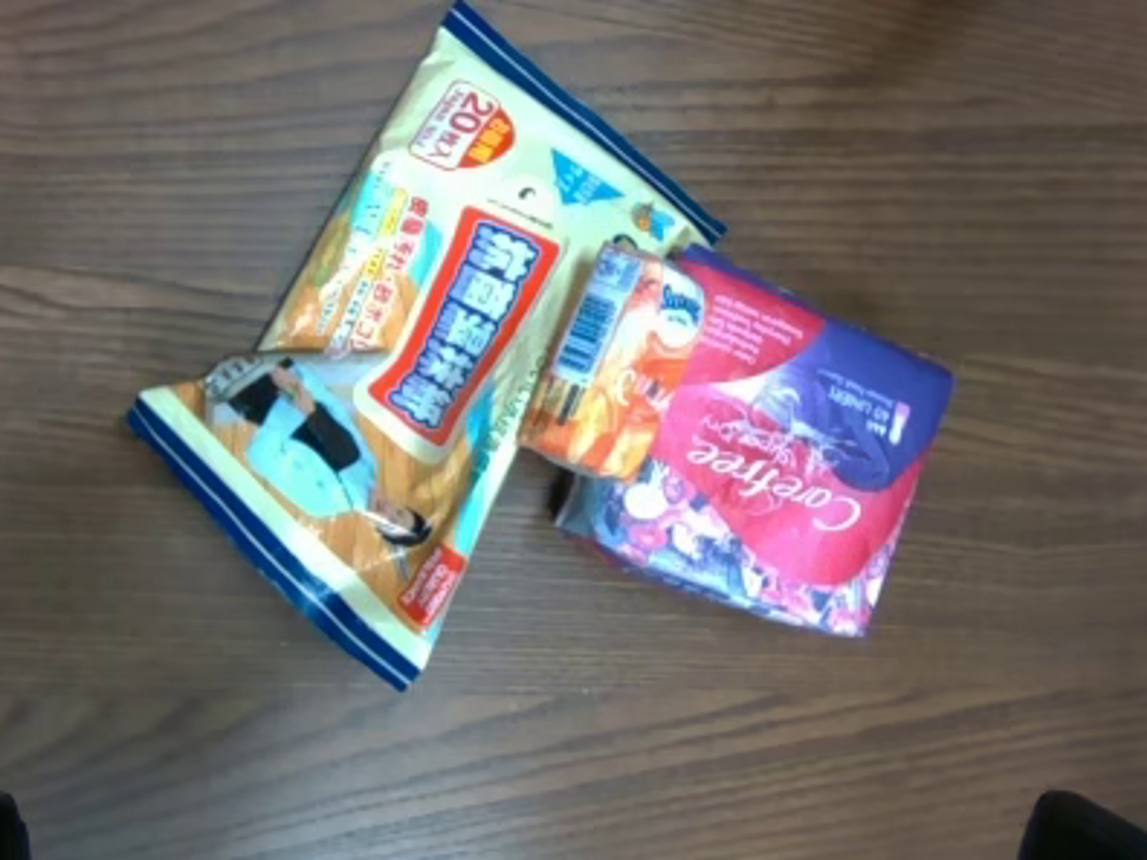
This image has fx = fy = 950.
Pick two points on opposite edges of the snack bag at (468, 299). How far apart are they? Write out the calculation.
True span ≈ 21.6 cm
Opposite edges: (257, 562), (607, 127)
Span in the image = √((607 − 257)² + (562 − 127)²) = 558 px
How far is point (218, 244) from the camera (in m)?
0.36
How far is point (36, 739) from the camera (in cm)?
36.0
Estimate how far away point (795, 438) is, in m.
0.36
